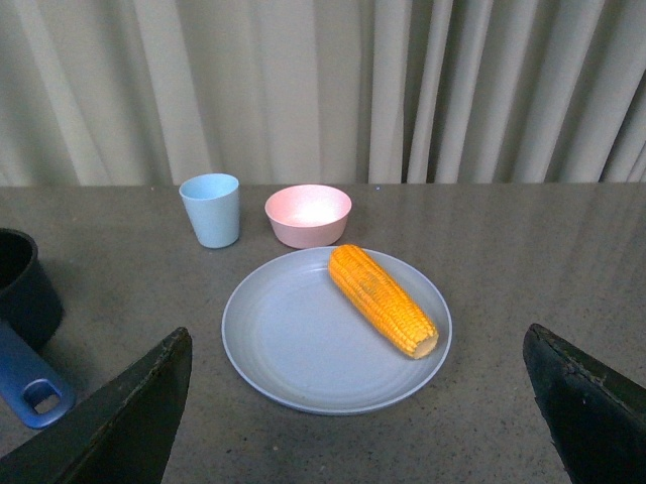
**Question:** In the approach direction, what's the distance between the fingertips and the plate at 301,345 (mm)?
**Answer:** Close to 223 mm.

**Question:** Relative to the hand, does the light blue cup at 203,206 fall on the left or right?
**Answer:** Hmm, left.

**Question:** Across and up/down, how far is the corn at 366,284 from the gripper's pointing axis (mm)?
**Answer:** To line the gripper up with the corn at 366,284 in its own frame, it should move 36 mm right and 171 mm down.

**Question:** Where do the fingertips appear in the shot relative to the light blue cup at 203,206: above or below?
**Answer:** The fingertips appear below the light blue cup at 203,206 in the shot.

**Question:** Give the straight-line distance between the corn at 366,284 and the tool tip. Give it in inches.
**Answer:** 12 in.

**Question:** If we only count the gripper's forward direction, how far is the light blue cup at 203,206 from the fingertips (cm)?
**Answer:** 39 cm or so.

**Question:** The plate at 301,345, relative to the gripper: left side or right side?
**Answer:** Should be left.

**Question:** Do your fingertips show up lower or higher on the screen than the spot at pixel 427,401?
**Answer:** In the image, the fingertips appear higher than the spot at pixel 427,401.

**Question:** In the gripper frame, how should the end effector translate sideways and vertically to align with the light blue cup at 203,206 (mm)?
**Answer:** The gripper should go 162 mm left and 141 mm down.

